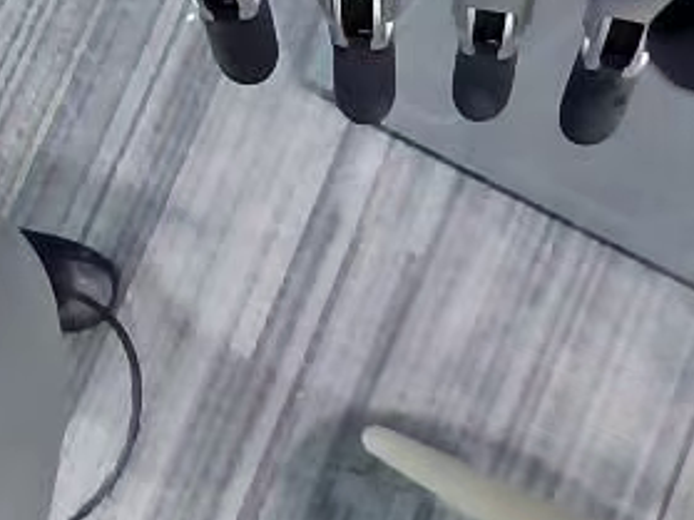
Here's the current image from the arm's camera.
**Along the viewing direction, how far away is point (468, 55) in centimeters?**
18.7

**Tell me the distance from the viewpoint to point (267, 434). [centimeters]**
69.5

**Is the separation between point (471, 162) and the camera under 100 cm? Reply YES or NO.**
YES

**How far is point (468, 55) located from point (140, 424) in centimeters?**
57.5

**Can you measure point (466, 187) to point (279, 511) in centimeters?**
35.1

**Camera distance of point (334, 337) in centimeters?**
70.8

